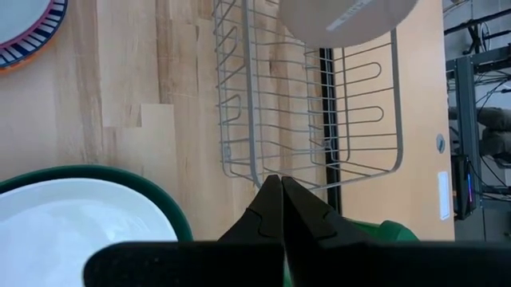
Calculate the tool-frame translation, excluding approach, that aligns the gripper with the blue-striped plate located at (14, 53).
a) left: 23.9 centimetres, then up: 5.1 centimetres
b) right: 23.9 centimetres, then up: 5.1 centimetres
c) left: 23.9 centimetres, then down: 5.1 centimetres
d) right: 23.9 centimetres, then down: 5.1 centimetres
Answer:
a
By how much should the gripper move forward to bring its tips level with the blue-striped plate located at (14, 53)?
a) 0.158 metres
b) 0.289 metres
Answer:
a
